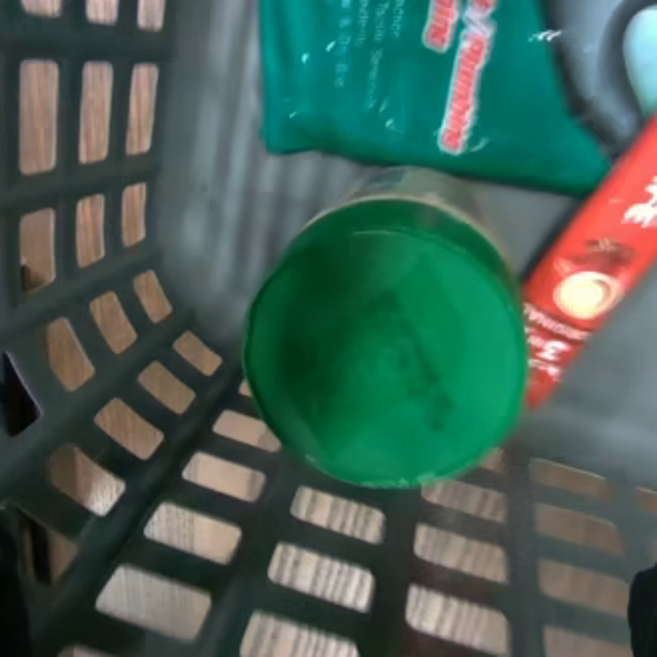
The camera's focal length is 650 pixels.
[request] To get the green packet at pixel (504, 90) out of the picture by the shortest sideways route, do I slide it right or left?
[a] right [b] left
[reply] [a]
[request] Does hugging the left side of the frame give more or less clearance from the green packet at pixel (504, 90) than hugging the right side?
[a] more [b] less
[reply] [a]
